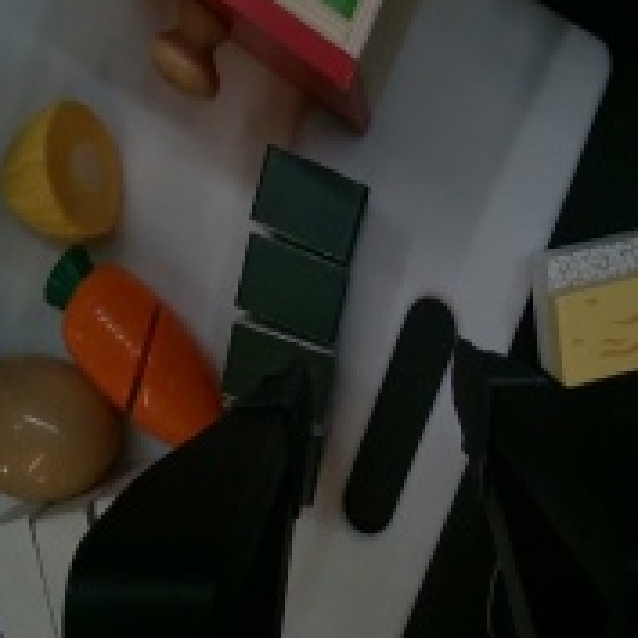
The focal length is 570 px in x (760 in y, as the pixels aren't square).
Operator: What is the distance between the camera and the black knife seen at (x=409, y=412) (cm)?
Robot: 20.5 centimetres
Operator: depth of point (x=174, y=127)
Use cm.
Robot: 21.1 centimetres
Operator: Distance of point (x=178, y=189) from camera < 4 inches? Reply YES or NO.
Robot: NO
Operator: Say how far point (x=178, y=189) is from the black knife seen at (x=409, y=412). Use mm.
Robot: 105 millimetres
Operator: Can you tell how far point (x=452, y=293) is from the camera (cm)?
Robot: 20.0 centimetres
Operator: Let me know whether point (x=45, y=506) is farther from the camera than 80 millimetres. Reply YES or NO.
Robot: YES
